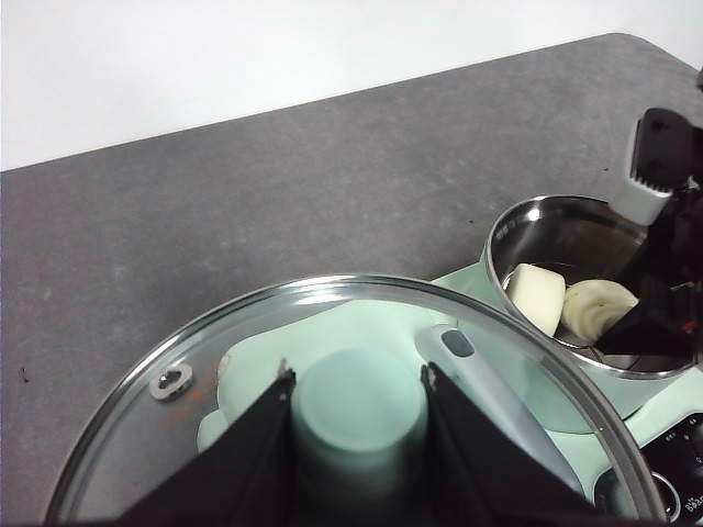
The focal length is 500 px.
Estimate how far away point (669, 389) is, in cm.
38.7
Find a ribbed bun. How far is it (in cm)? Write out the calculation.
Position in the image: (593, 307)
Edges: (568, 329), (615, 283)
Span in pixels = sqrt((615 - 568)^2 + (329 - 283)^2) = 66 px
True span ≈ 4.8 cm
Depth = focal length * true span / span in pixels = 500 * 4.8 / 66 = 36.4 cm
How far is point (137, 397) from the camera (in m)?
0.153
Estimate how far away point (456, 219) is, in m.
0.569
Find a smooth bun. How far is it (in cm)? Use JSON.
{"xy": [536, 296], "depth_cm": 35.2}
